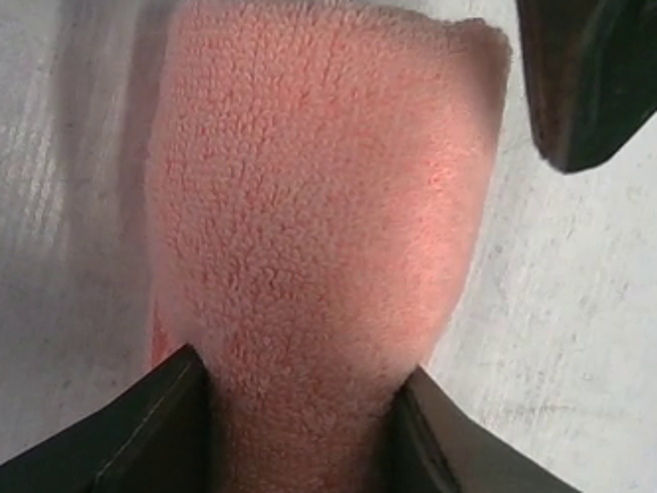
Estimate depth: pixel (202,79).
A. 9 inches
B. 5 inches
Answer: B
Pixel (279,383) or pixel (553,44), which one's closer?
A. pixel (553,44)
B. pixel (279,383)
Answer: A
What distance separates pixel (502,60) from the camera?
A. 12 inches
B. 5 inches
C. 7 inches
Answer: B
